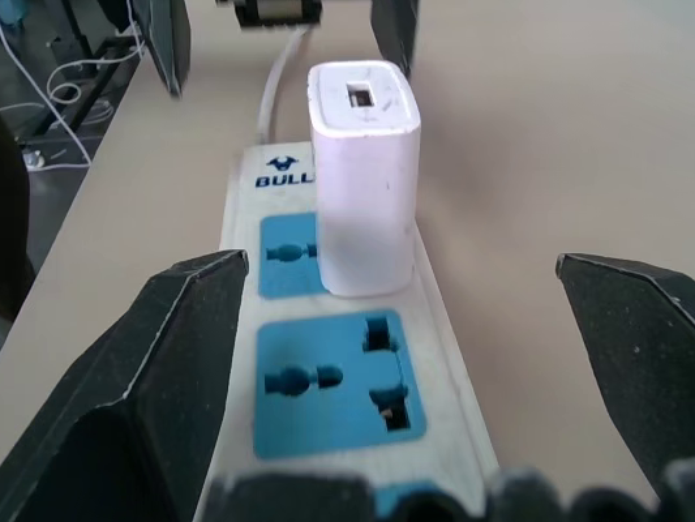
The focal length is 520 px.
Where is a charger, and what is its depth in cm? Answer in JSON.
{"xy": [363, 184], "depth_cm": 12.1}
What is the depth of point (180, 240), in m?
0.206
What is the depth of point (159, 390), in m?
0.061
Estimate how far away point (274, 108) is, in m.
0.288
